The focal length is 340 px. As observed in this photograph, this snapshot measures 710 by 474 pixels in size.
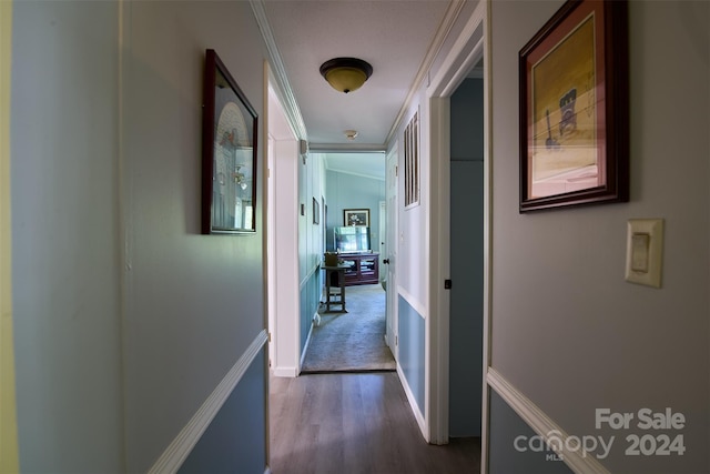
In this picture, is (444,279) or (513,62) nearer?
(513,62)

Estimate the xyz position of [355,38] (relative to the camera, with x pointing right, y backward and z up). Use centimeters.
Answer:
(0, -175, 102)

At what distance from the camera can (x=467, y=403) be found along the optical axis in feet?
7.13

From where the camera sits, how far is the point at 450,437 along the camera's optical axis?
2178 millimetres

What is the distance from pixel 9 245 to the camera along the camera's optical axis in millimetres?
439

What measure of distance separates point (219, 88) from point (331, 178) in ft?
25.5

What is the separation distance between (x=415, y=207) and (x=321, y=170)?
4281mm

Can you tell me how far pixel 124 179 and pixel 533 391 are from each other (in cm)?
110

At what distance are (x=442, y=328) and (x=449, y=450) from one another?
0.74m

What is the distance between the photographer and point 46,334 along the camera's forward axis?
48 cm

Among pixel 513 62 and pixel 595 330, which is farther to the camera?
pixel 513 62

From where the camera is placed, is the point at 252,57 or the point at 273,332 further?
the point at 273,332

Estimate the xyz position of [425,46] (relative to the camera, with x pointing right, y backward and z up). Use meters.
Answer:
(0.38, -1.83, 1.03)

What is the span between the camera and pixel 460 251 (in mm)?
2143

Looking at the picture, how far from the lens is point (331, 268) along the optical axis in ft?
18.1

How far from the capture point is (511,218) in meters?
1.05

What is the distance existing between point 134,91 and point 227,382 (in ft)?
3.04

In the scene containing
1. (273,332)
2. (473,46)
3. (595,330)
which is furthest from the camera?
(273,332)

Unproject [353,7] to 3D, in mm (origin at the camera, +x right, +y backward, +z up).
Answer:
(-7, -1510, 1019)

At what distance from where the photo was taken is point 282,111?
225cm

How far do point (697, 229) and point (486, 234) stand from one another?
2.30 ft

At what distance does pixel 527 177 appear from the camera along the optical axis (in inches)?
36.8

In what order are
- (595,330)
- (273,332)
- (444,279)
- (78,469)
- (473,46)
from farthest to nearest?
(273,332)
(444,279)
(473,46)
(595,330)
(78,469)
